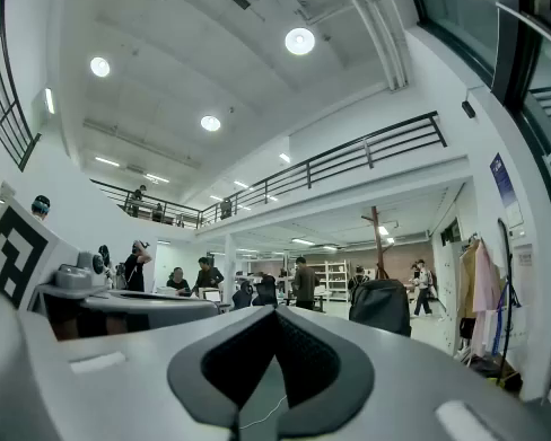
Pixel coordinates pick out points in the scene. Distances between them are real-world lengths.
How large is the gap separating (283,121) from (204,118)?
2.15 m

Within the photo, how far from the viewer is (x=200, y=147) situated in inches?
245.08

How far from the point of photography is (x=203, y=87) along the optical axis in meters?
3.99

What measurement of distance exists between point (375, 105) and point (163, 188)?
10819 millimetres

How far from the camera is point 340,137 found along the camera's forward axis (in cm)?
342.1

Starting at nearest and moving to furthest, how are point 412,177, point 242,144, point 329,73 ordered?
point 412,177, point 329,73, point 242,144

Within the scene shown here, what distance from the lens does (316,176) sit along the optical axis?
357.0cm

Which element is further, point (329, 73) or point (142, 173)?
point (142, 173)

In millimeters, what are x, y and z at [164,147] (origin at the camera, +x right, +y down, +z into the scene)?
(-4632, -3062, 6129)

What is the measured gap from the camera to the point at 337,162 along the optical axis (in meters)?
3.29

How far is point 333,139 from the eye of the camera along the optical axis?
3546 millimetres

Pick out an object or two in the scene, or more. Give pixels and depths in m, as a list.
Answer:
- bag (381, 305): 0.786 m

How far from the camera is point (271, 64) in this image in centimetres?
341.2

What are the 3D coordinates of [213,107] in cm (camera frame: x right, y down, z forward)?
(-192.6, -351.4, 462.6)

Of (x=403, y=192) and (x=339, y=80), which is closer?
(x=403, y=192)

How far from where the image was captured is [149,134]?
17.887ft

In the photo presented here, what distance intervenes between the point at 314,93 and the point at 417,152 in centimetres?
315.2

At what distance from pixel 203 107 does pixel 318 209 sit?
4763mm
